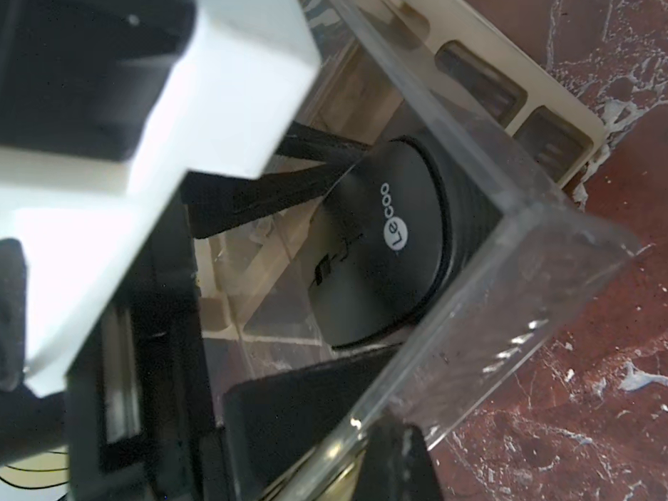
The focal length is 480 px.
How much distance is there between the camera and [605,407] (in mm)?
264

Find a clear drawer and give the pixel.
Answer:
(497,340)

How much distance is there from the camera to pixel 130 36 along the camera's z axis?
0.204 ft

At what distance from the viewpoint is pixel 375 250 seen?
0.518 feet

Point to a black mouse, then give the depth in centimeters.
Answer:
[387,258], 15.3 centimeters

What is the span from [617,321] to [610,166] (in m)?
0.086

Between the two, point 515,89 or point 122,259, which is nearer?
point 122,259

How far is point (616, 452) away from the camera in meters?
0.257

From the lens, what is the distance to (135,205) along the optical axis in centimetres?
8.3

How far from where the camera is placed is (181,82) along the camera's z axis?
0.219 feet

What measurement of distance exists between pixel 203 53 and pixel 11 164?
0.105ft

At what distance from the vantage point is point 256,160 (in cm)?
8.2

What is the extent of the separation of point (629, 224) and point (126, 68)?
28.2 centimetres

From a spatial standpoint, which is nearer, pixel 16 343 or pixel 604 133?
pixel 16 343

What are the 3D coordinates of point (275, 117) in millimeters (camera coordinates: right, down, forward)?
(-9, -20, 76)

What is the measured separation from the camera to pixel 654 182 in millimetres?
253

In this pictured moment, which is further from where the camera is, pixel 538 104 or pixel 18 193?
pixel 538 104

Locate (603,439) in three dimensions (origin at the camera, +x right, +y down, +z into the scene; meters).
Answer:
(0.148, 0.095, 0.263)

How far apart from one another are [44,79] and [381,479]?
0.242 feet
